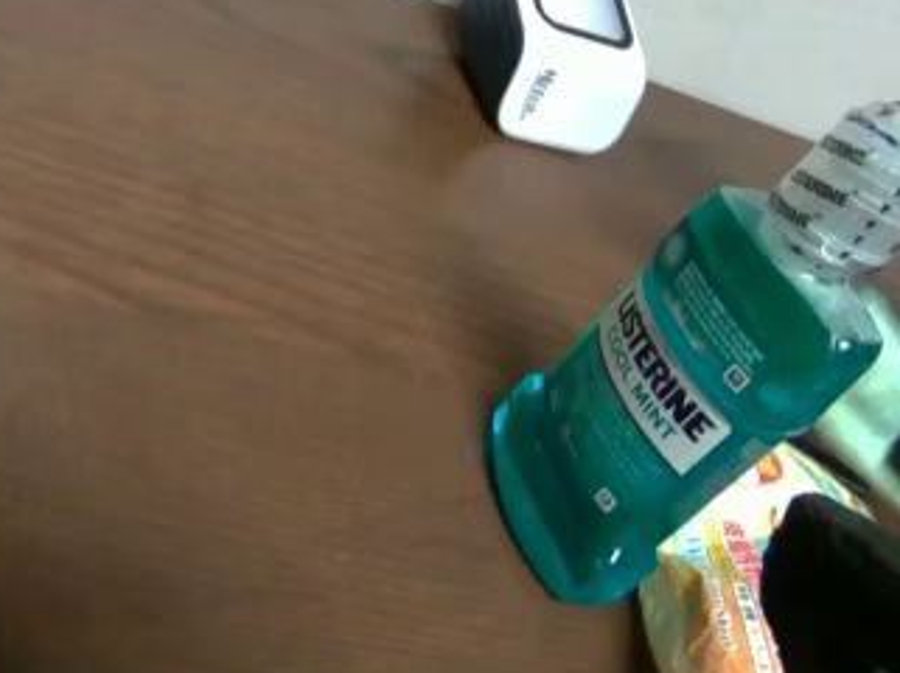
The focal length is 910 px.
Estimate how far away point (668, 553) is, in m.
0.296
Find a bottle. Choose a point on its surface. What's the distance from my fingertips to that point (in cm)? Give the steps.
Where the fingertips would meet: pixel (317, 547), depth ≈ 9.5 cm
Bottle: pixel (733, 337), depth ≈ 24.2 cm
Ahead = object depth - fingertip depth = 24.2 - 9.5 = 14.7 cm
Right of the fingertips ≈ 10.9 cm
Down from the fingertips ≈ -0.4 cm
Straight-line distance = √(ahead² + right² + down²) = √(14.7² + 10.9² + (-0.4)²) = 18.3 cm
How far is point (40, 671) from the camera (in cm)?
22.2
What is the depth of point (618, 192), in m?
0.535
